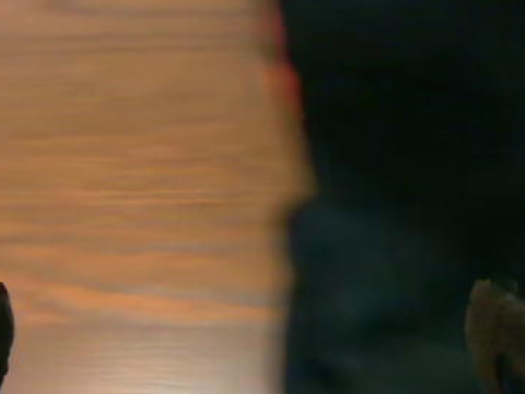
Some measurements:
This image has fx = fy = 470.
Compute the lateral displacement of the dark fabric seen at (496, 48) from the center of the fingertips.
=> right 15.8 centimetres
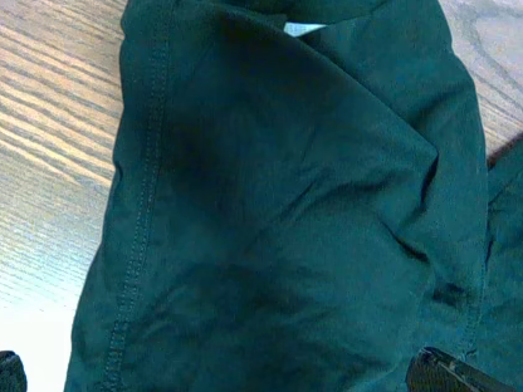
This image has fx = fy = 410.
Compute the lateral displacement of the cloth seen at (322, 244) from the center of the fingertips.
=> right 7.4 centimetres
